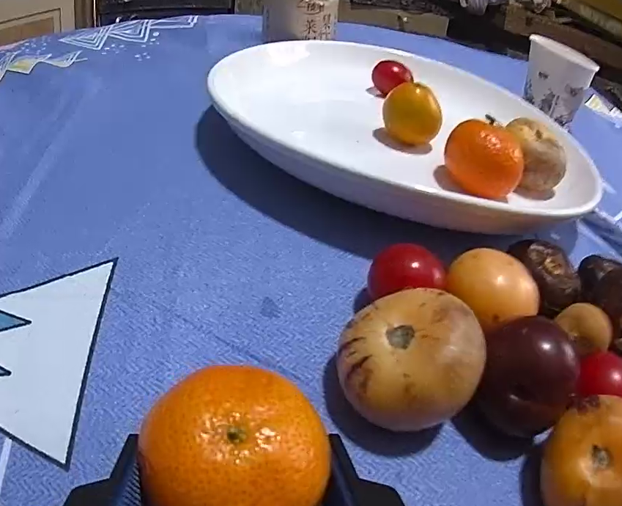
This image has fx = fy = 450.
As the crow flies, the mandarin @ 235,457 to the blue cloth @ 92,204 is 0.169 m.
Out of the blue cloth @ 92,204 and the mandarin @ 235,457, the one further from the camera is the blue cloth.
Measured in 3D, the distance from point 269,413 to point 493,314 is 0.101 m.
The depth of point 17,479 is 0.103 m.
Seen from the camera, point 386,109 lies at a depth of 0.263 m.
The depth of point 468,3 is 1.125 m.
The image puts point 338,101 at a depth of 0.322 m.
